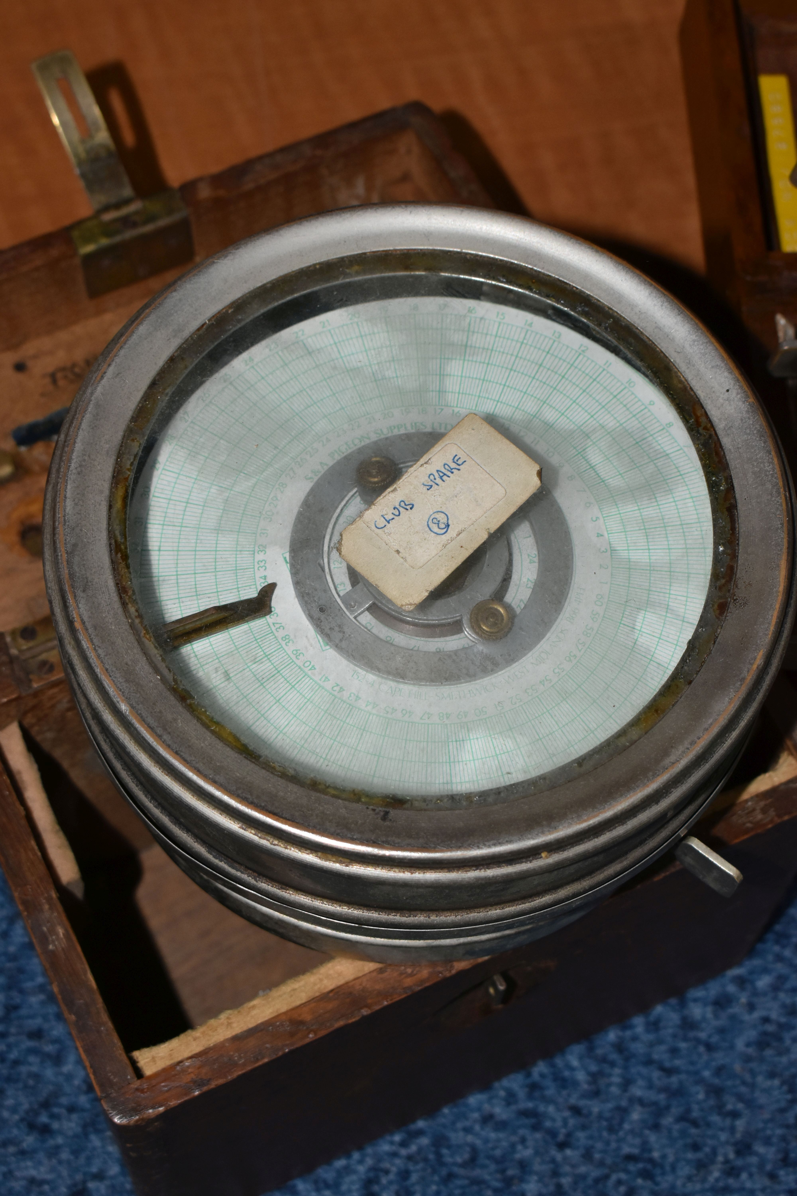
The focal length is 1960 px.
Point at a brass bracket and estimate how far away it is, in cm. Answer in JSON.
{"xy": [110, 191], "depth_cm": 49.3}
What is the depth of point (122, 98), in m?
0.583
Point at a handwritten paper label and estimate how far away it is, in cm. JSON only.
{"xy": [439, 511], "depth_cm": 38.6}
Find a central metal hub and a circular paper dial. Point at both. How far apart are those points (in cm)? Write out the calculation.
Central metal hub: pixel (454, 606), depth ~ 39.8 cm
Circular paper dial: pixel (458, 681), depth ~ 39.2 cm
Offset in the image plane ~ 1.5 cm
Depth offset = 39.8 - 39.2 = 0.6 cm
Straight-line distance = sqrt(offset in the image plane**2 + depth offset**2) = sqrt(1.5**2 + 0.6**2) = 1.6 cm
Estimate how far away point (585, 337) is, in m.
0.419
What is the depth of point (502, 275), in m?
0.418
